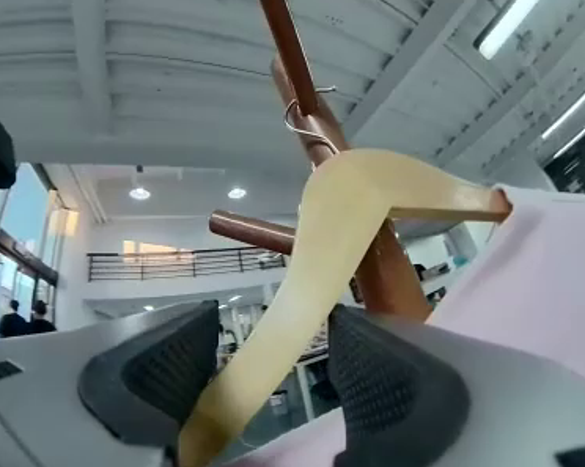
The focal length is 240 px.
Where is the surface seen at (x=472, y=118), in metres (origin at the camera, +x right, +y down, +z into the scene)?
(2.218, -1.269, 2.310)

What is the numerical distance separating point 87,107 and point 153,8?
0.667 metres

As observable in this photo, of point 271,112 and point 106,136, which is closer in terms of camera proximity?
point 106,136

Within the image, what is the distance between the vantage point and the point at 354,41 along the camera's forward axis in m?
1.179

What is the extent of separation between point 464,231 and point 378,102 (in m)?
1.807

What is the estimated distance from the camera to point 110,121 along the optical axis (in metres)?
1.126

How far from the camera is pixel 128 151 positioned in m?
1.244

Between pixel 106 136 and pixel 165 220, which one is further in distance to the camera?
pixel 165 220

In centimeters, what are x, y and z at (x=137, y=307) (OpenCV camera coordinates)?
(-385.5, 202.9, 536.8)

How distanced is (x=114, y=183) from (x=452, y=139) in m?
6.755

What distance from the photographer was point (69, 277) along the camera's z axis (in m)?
3.795

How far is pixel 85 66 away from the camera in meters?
0.713

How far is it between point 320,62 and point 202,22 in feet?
2.544

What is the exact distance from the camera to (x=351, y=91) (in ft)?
5.207

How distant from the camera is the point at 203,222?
6211mm

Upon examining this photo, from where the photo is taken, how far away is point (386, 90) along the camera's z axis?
148.2 centimetres

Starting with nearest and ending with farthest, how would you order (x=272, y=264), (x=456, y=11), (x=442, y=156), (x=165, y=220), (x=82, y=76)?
(x=82, y=76) → (x=456, y=11) → (x=442, y=156) → (x=165, y=220) → (x=272, y=264)

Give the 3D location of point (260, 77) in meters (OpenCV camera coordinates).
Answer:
(-0.193, -0.979, 1.285)

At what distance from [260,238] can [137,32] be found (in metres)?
1.406

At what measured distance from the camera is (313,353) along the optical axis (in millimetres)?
2518

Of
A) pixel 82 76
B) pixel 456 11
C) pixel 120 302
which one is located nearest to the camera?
pixel 82 76

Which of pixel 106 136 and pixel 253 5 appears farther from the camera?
pixel 106 136

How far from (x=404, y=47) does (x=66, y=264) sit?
6248 mm
